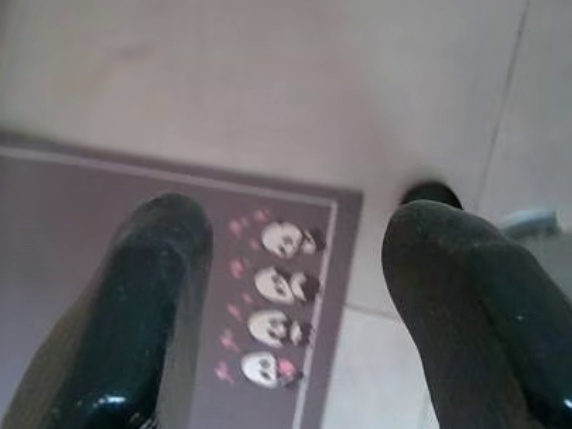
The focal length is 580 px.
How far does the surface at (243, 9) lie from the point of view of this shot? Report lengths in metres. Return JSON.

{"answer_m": 0.607}

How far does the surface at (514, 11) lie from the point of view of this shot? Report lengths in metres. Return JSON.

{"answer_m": 0.586}

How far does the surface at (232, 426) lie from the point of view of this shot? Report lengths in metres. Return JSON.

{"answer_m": 0.655}

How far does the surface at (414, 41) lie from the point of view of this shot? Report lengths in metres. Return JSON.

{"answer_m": 0.594}

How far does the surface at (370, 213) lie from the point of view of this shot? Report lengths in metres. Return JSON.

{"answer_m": 0.616}

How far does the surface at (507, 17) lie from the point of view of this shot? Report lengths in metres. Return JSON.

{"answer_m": 0.587}

